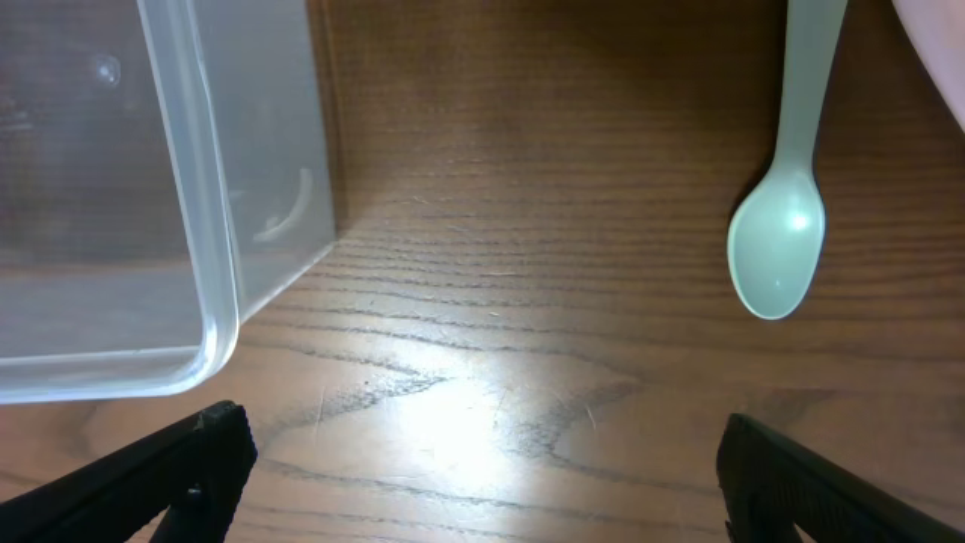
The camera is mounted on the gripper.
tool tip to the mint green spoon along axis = 3.8 in
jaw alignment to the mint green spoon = Right by 4.3 in, then up by 0.3 in
